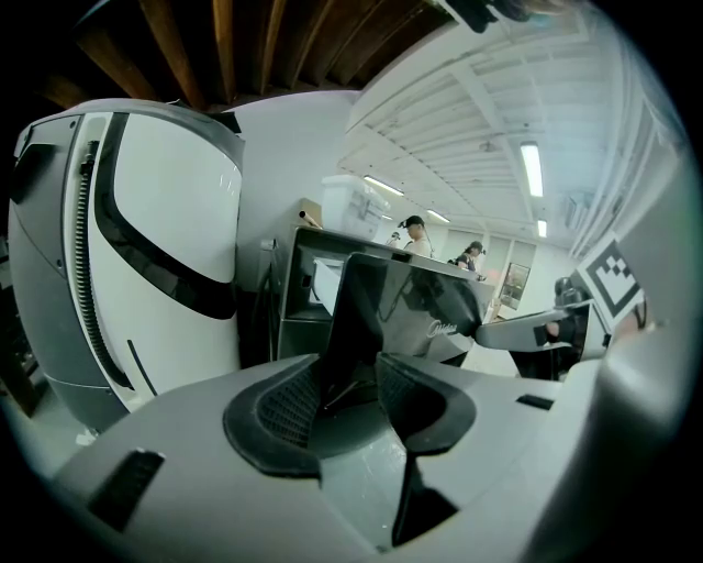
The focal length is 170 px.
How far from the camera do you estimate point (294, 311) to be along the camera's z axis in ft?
0.782

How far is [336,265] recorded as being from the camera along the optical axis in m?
0.252

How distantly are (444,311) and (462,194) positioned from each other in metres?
4.269

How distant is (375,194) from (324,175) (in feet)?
4.946

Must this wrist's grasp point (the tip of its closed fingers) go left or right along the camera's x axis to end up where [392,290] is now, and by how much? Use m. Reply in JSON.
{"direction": "right", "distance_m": 0.021}

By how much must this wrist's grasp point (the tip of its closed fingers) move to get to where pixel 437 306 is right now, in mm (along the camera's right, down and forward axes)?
(66, -30, 19)

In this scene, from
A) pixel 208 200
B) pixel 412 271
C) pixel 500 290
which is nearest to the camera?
pixel 412 271

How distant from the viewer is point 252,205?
1.224 metres

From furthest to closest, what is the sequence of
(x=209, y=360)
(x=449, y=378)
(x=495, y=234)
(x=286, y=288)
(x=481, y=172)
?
(x=495, y=234) → (x=481, y=172) → (x=209, y=360) → (x=286, y=288) → (x=449, y=378)

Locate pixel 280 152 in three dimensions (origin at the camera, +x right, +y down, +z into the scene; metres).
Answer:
(-0.598, -1.089, 1.170)

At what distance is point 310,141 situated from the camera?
1.264 meters

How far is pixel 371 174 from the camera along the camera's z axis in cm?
346.0

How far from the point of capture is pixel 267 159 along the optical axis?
1140 millimetres

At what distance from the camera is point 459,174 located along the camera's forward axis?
238.0 cm

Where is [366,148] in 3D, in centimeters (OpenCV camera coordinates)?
(29.1, -228.4, 248.9)

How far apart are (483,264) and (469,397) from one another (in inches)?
250.05

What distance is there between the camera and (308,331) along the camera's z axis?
24.3 centimetres

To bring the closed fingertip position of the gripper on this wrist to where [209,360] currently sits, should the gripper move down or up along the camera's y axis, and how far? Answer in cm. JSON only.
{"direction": "down", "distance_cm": 14.3}

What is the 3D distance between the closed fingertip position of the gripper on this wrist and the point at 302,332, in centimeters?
15.5

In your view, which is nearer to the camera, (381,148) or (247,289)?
(247,289)

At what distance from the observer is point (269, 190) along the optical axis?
1.261 m

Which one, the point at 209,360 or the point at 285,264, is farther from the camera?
the point at 209,360

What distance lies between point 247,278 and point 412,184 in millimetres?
3809

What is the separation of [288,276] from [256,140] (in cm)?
154.1

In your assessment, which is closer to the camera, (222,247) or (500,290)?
(222,247)

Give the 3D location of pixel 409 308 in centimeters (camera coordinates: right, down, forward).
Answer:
(4.4, 2.3, 11.9)

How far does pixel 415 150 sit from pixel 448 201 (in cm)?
213.8
